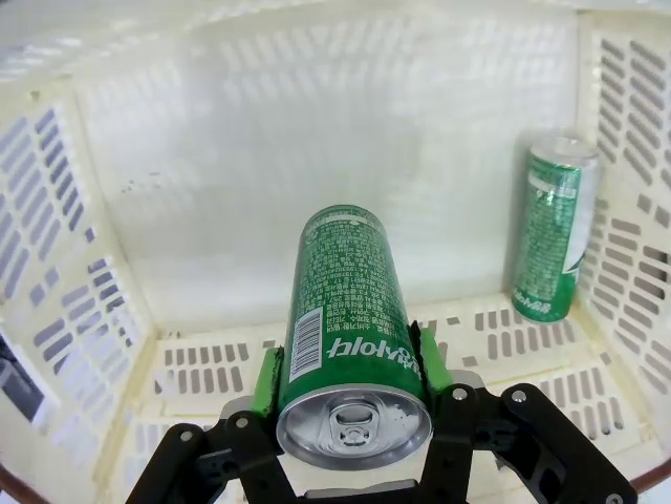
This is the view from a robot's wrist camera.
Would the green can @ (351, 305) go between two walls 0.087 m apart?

Yes

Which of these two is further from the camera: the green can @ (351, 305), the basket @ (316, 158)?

The more distant is the basket.

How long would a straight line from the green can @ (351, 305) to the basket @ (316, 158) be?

Straight line: 0.137 m.

